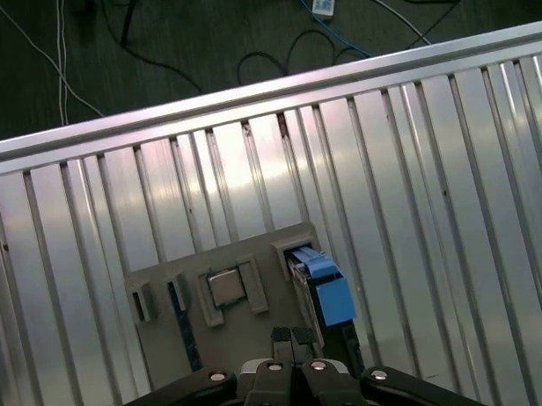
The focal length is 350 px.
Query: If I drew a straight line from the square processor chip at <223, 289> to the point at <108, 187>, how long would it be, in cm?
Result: ~16.7 cm
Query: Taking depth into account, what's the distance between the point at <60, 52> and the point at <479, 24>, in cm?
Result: ~152.4 cm
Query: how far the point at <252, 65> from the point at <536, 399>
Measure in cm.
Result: ~116.5 cm
